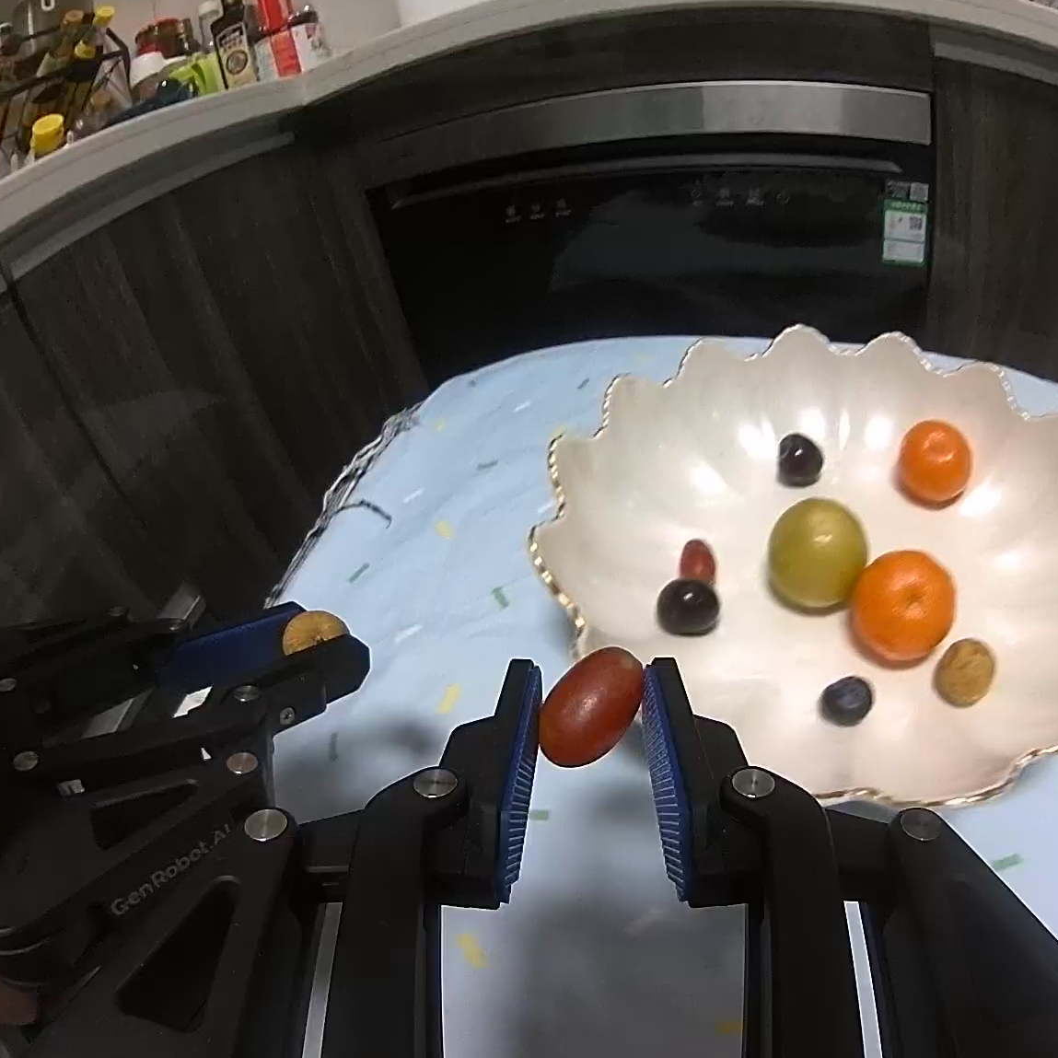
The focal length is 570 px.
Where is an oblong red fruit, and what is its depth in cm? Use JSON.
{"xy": [589, 705], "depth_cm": 11.1}
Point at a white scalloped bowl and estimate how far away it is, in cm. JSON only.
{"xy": [1043, 717], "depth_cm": 14.8}
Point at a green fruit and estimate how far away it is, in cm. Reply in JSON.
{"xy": [818, 553], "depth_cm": 22.6}
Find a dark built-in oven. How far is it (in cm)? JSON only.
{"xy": [656, 257], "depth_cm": 51.6}
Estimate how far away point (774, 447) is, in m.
0.321
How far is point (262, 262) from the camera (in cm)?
45.3
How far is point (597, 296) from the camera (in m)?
0.563
